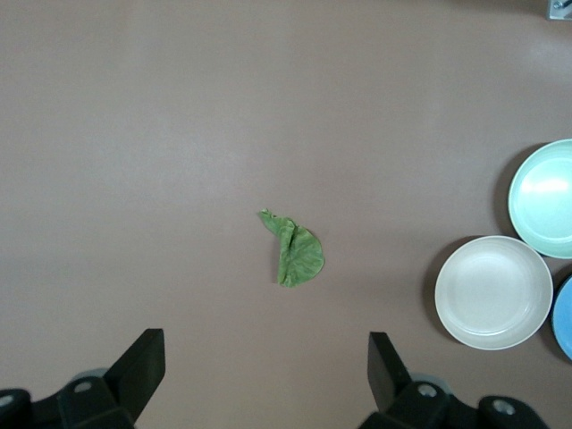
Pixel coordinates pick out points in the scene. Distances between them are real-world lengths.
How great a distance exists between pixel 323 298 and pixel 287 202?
0.604 ft

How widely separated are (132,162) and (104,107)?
108mm

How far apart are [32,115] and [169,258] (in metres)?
0.352

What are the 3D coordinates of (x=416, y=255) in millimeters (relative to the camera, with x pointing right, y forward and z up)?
(225, 608, -65)

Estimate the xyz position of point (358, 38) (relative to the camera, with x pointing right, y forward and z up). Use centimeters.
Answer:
(11.9, 58.6, 30.6)

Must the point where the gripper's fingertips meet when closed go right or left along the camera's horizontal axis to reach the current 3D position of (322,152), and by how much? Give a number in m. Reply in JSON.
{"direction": "right", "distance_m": 0.068}

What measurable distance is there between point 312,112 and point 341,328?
0.386 metres

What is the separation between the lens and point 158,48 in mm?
597

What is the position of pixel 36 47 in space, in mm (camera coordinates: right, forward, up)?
(-443, 603, 299)

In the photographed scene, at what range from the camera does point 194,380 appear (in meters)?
0.637

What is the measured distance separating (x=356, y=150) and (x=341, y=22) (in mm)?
218

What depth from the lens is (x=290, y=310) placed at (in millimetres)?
622

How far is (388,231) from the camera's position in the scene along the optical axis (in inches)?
23.91

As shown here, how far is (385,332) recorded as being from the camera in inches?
24.38

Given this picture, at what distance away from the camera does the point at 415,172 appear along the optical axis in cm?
59.9

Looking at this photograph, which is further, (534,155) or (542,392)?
(542,392)

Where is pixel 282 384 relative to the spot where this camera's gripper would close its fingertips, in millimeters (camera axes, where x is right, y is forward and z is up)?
(-1, 468, -243)

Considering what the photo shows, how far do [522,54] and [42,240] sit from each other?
0.903m

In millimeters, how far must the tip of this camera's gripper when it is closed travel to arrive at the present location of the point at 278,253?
452

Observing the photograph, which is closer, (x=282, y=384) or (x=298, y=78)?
(x=298, y=78)

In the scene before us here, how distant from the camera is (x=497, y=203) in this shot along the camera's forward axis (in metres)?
0.598

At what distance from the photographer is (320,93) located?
0.594 meters

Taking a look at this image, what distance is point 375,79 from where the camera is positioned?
59.0cm

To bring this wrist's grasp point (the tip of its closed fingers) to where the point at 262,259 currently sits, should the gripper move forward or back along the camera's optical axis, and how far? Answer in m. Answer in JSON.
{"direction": "forward", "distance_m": 0.453}
